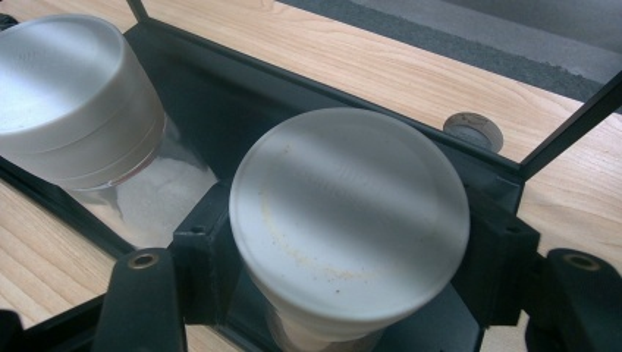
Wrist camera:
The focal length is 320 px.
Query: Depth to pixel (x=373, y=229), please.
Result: 3.3 inches
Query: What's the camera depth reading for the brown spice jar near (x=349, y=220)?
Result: 3.4 inches
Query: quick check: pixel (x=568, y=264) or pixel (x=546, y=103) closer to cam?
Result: pixel (x=568, y=264)
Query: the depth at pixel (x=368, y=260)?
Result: 3.1 inches
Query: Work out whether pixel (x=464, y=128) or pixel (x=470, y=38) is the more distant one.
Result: pixel (x=470, y=38)
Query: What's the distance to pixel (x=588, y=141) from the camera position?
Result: 13.7 inches
